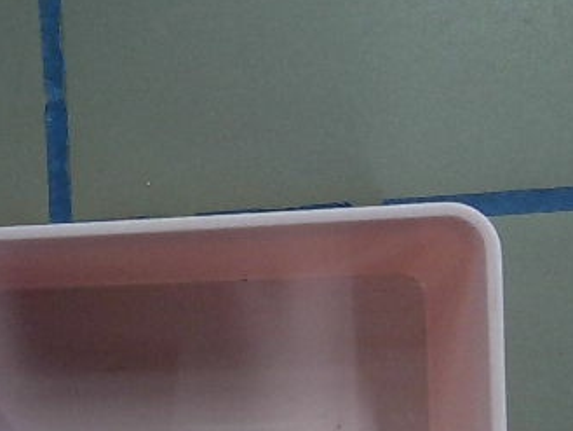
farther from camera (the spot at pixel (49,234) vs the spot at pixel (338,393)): The spot at pixel (338,393).
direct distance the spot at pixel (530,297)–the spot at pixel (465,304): 3.3 inches.
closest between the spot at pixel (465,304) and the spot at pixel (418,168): The spot at pixel (465,304).
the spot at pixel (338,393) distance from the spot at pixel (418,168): 3.9 inches.
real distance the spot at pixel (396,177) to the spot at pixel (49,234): 6.2 inches.
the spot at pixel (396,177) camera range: 13.5 inches.
